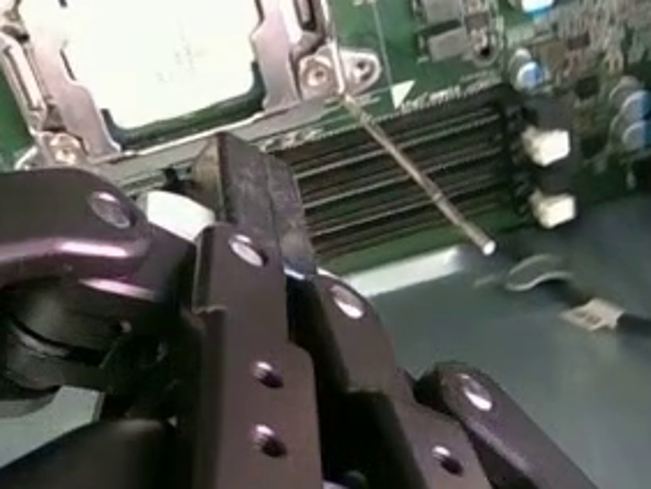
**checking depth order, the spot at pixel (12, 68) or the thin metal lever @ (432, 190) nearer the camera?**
spot at pixel (12, 68)

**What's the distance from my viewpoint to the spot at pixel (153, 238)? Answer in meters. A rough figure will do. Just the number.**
0.12

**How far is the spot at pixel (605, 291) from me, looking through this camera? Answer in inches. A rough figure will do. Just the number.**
10

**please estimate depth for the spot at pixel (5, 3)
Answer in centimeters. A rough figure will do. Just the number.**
21

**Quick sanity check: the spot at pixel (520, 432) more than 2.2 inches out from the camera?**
Yes

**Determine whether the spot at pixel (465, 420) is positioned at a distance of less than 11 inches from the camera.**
Yes

